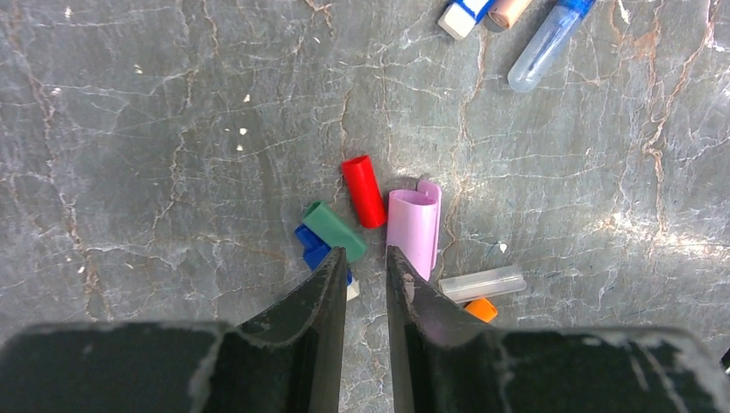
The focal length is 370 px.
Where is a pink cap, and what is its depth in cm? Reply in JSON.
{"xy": [414, 206], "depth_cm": 15.0}
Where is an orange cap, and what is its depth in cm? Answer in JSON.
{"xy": [485, 307], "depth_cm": 18.7}
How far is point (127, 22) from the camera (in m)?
0.139
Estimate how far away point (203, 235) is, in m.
0.169
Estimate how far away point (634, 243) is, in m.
0.188
